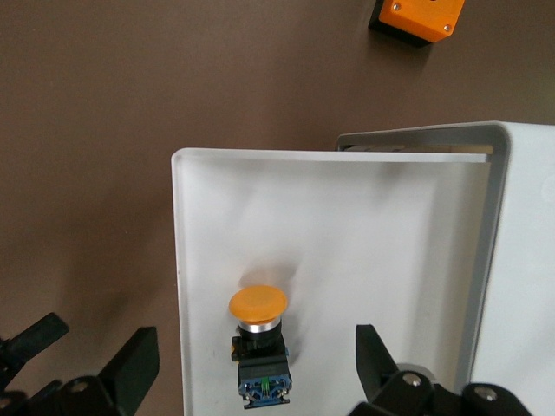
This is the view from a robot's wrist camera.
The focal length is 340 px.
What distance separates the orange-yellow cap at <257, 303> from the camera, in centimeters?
22.2
